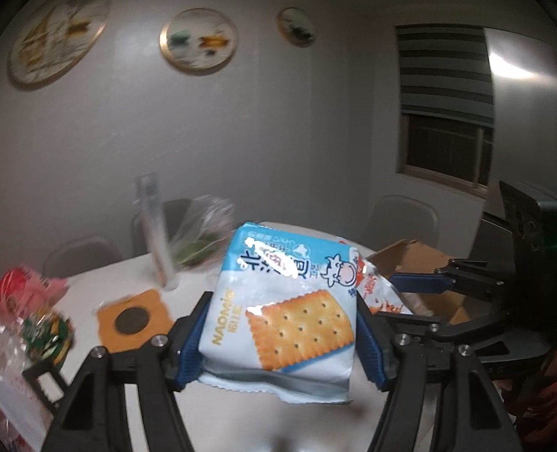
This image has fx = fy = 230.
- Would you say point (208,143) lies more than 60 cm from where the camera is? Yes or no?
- yes
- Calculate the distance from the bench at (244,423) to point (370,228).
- 113.0 cm
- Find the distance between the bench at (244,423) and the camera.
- 23.2 cm
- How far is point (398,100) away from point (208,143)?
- 154.8 cm
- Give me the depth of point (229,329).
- 8.3 cm
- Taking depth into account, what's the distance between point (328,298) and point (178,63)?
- 115.1 cm
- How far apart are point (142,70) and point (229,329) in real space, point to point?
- 114.2 cm
